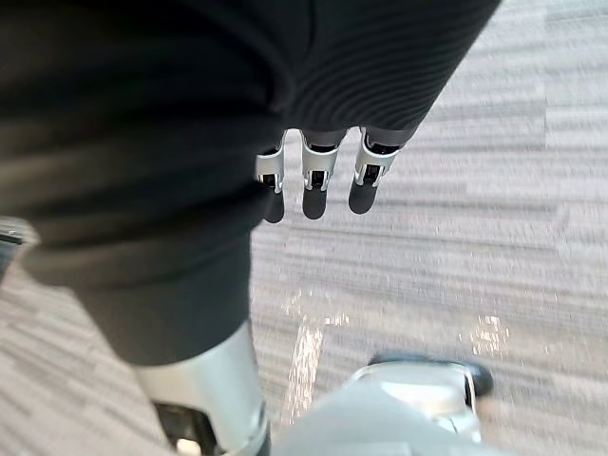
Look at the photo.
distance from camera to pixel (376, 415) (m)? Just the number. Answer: 0.176
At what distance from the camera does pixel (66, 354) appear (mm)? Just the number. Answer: 826
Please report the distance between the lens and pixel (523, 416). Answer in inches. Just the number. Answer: 17.1
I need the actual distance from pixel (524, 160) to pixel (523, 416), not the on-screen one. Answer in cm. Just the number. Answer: 43.8
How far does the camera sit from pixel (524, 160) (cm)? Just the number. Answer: 53.8
